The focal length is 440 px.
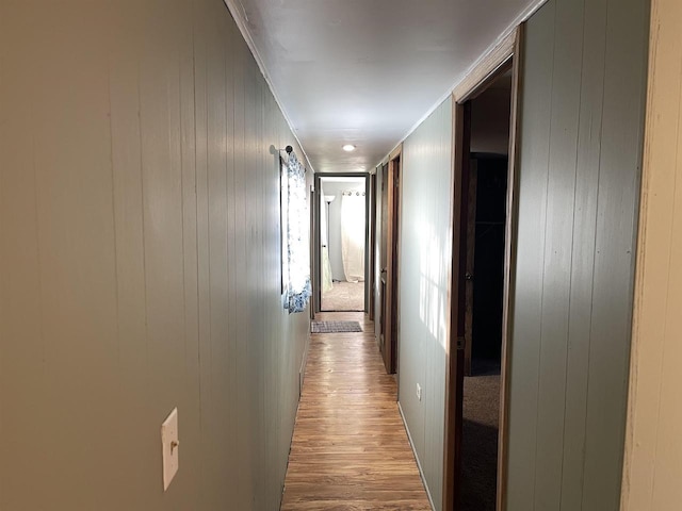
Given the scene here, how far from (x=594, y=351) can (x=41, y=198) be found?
1012mm

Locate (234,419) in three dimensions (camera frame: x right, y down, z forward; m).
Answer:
(-0.32, 0.50, 1.31)

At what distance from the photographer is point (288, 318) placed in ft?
9.43

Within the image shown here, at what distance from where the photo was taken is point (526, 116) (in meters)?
1.29

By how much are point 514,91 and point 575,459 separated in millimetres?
1048

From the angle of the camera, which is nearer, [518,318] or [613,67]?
[613,67]

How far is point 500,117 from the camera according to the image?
289 cm

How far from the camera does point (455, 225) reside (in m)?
2.10

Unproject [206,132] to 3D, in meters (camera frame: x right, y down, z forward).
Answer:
(-0.31, -0.28, 1.01)

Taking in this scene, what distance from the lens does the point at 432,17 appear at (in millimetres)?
1306

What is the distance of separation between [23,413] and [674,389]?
3.12ft

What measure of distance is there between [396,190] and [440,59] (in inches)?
104

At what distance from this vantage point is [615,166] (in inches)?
34.3

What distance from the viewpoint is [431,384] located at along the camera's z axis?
8.33 ft

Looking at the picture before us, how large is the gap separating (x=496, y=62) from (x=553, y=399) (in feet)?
3.73

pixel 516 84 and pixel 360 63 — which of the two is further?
pixel 360 63

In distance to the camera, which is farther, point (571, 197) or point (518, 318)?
point (518, 318)

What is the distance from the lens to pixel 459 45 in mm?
1537

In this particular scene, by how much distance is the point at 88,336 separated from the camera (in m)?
0.52

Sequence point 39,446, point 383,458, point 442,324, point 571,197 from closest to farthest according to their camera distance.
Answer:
point 39,446 < point 571,197 < point 442,324 < point 383,458

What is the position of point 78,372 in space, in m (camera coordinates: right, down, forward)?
(-0.30, 0.13, 0.50)

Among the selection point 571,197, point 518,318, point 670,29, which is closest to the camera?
point 670,29

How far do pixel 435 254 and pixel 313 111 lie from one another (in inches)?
43.1
